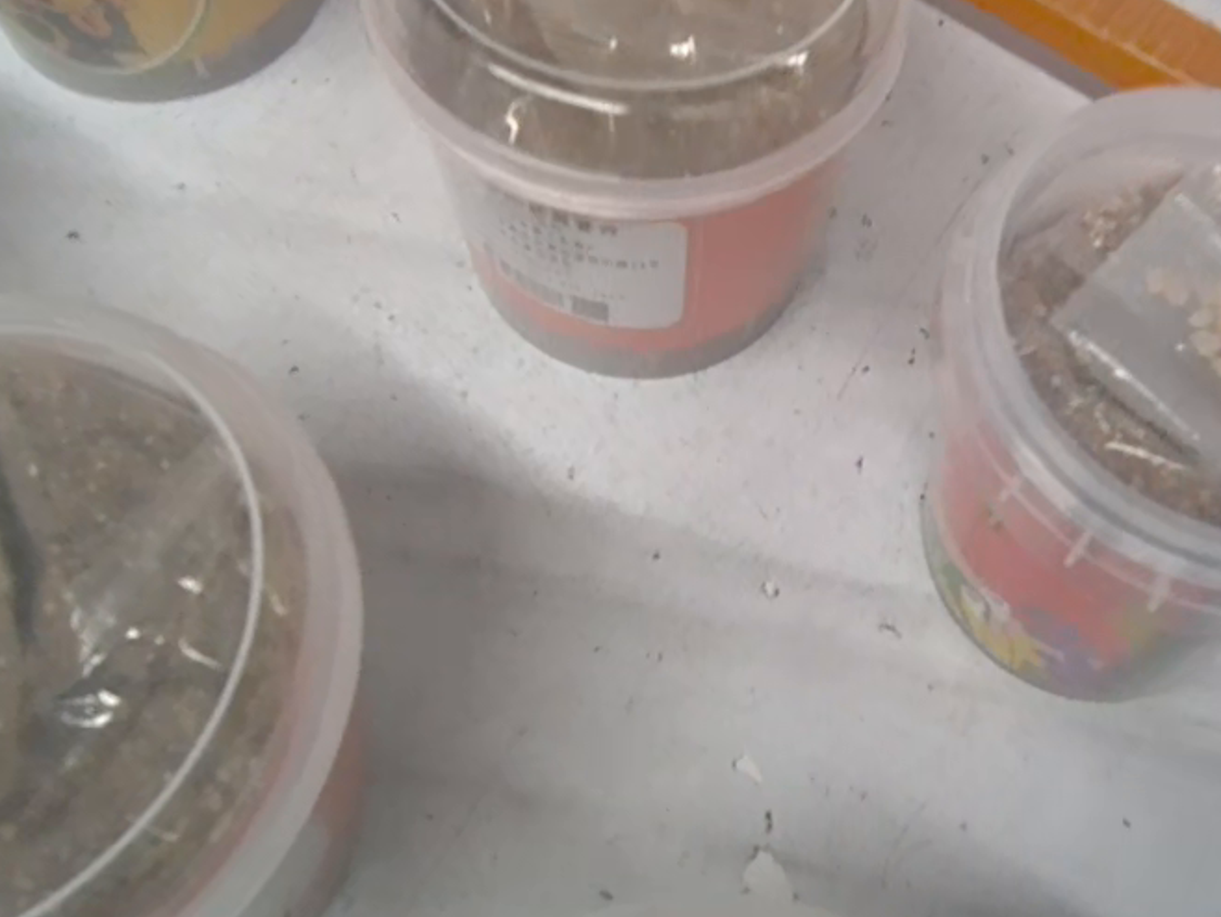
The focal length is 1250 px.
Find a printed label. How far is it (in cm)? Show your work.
Location: (609, 270)
Edges: (483, 242), (685, 282)
Size in pixels = sqrt((685 - 483)^2 + (282 - 242)^2) = 206 px
Actual size ≈ 3.4 cm
Depth = focal length * actual size / size in pixels = 1250 * 3.4 / 206 = 20.6 cm
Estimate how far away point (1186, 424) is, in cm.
15.8
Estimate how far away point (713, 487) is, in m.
0.213
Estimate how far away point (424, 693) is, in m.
0.192
